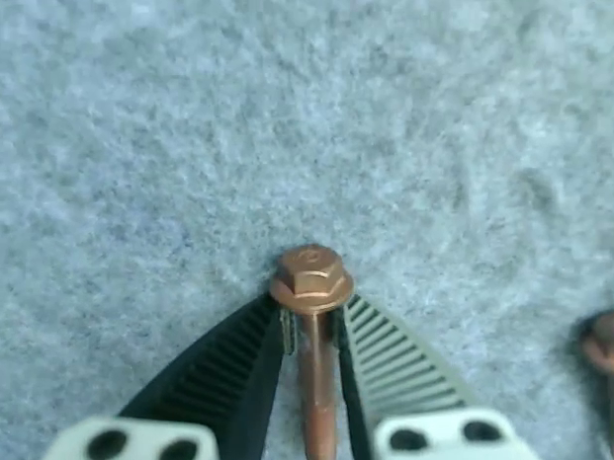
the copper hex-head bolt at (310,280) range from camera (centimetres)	10.7
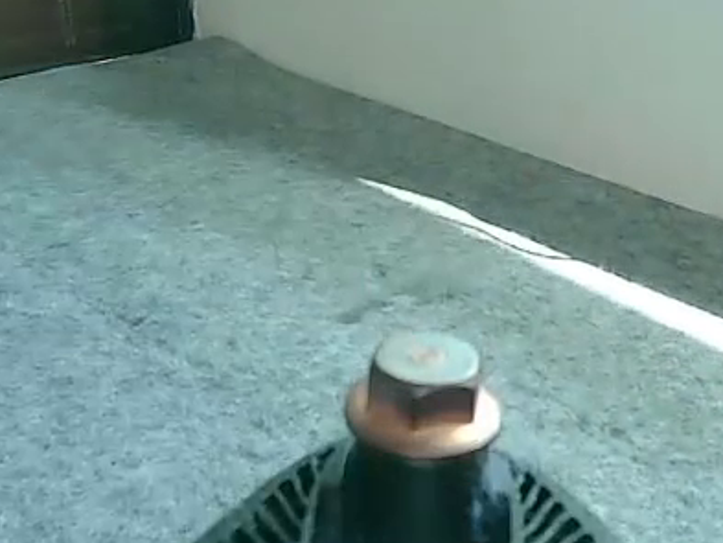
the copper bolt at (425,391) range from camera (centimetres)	10.5
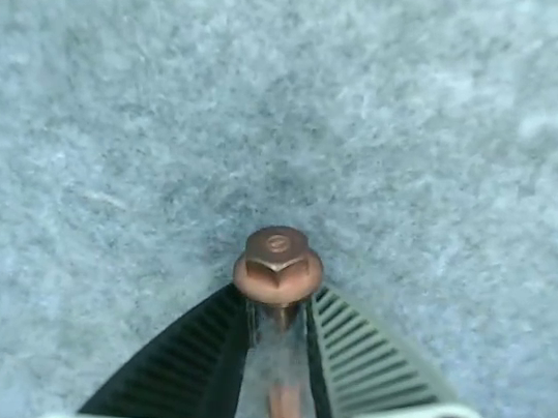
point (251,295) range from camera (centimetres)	10.7
